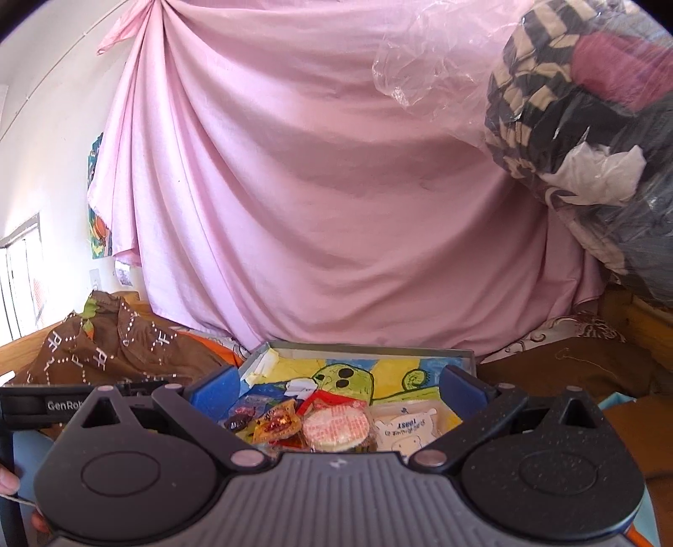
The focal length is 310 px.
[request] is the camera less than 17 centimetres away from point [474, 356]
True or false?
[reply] False.
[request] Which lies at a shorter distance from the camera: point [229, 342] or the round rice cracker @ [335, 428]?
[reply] round rice cracker @ [335, 428]
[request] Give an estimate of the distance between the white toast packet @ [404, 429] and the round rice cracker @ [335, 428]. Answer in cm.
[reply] 7
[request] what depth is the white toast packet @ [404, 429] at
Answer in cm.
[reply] 30
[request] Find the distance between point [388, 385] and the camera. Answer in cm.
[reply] 44
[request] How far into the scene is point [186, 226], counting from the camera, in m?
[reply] 0.52
